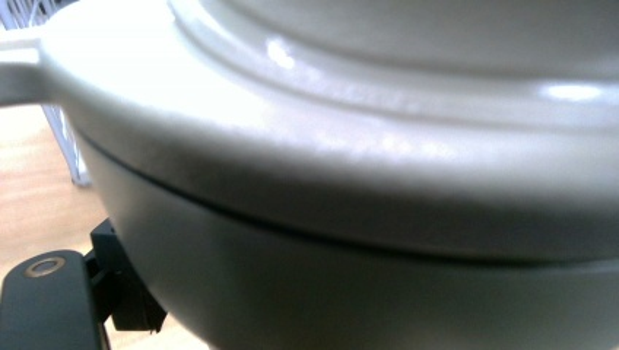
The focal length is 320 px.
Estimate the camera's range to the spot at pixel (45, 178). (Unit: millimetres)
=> 221 millimetres
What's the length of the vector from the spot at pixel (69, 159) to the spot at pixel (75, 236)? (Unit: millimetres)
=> 56 millimetres
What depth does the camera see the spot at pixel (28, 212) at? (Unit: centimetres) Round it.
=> 20 centimetres
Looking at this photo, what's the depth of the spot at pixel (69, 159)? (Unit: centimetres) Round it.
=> 21 centimetres
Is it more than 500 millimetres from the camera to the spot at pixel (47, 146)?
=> No
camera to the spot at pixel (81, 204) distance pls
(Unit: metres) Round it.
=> 0.21 metres
